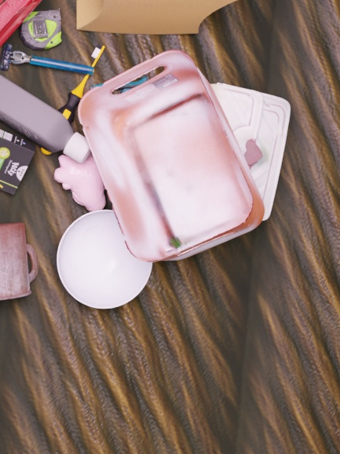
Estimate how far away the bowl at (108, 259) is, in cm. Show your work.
Edges: (70, 224), (129, 302)
Physical size ≈ 14.7 cm
Size in the image = √((129 - 70)² + (302 - 224)²) = 98 px
Focal length ≈ 720 px
Depth = focal length × physical size / size in the image = 720 × 14.7 / 98 = 108.0 cm
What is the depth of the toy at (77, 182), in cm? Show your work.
Edges: (89, 155), (90, 211)
Physical size ≈ 8.6 cm
Size in the image = √((90 - 89)² + (211 - 155)²) = 56 px
Depth = focal length × physical size / size in the image = 720 × 8.6 / 56 = 110.6 cm
